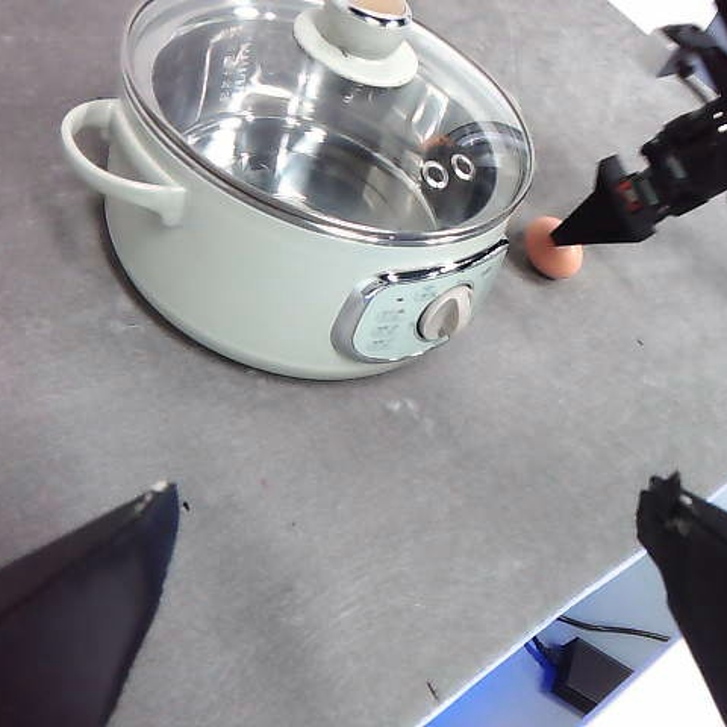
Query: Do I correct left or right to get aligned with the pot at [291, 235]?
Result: Should be left.
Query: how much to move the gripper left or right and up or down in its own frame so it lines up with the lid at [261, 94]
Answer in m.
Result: Move 0.100 m left and 0.079 m up.
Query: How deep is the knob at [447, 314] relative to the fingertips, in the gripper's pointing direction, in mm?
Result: 265 mm more.
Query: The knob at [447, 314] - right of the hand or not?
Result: Yes.
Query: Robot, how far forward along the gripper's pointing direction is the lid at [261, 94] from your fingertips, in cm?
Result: Around 37.8 cm forward.
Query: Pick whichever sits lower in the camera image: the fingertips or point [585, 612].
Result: Point [585, 612] is lower in the camera image.
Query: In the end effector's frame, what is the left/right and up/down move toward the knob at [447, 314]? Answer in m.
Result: Go 0.020 m right and 0.039 m down.
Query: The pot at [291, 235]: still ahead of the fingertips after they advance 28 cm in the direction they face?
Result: No.
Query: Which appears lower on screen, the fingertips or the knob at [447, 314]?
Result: In the camera image, the fingertips appear lower than the knob at [447, 314].
